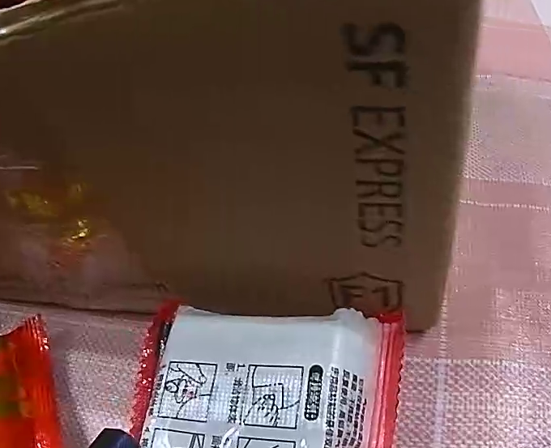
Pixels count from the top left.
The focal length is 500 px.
estimated depth of the surface at (540,270) (m)	0.150
the surface at (477,319) z-depth (m)	0.142
distance from camera to the white-backed pack @ (259,433) (m)	0.108
est. distance the surface at (536,148) to the surface at (540,270) (m)	0.067
the white-backed pack @ (259,433) to the surface at (44,160) dist (m)	0.081
the surface at (536,148) farther than the surface at (44,160) by (m)	0.085
